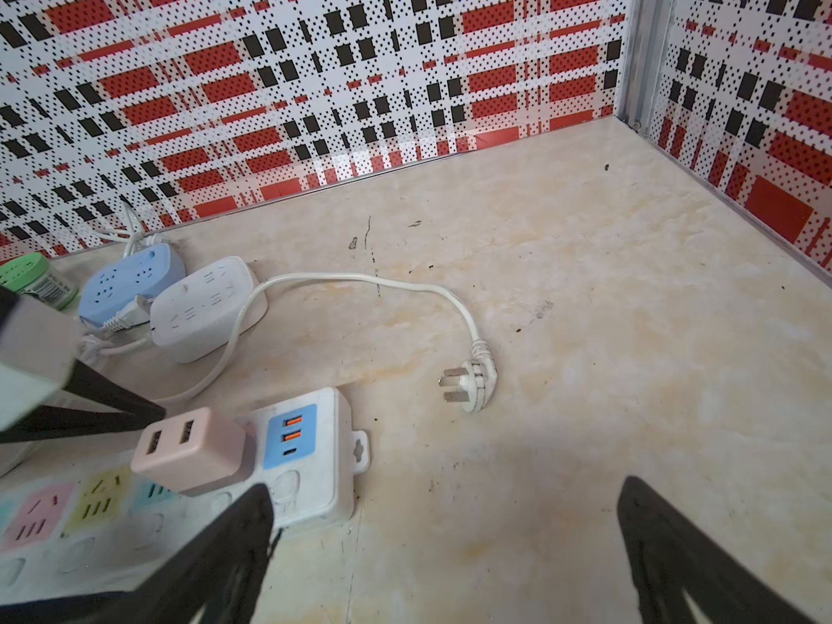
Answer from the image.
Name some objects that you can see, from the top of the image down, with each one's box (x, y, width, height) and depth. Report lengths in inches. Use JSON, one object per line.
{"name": "blue power strip", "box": [79, 243, 107, 84], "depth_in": 15.6}
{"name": "white power plug", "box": [150, 256, 118, 107], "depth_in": 12.9}
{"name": "white power plug", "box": [102, 294, 48, 38], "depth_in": 14.5}
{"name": "white power strip", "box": [239, 387, 131, 143], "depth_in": 8.4}
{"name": "blue power strip", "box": [263, 404, 54, 66], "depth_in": 8.9}
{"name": "pink cube charger", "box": [131, 407, 115, 85], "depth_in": 7.1}

